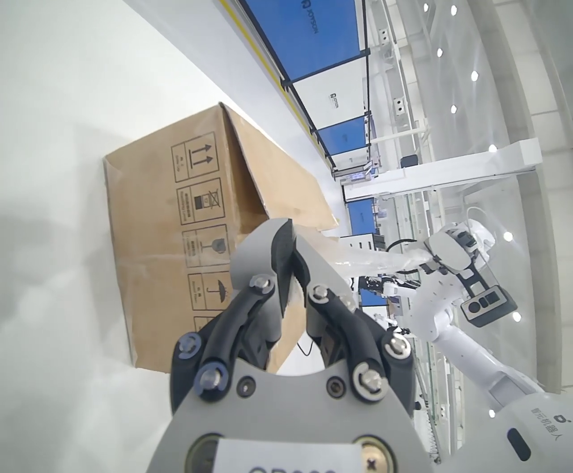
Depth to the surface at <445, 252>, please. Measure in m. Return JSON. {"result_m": 0.286}
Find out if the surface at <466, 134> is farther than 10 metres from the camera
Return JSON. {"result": false}
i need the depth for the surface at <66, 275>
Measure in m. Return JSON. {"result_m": 0.185}
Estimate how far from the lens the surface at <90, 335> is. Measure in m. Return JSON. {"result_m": 0.195}
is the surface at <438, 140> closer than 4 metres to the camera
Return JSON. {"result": false}
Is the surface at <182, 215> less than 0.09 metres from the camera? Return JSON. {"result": false}
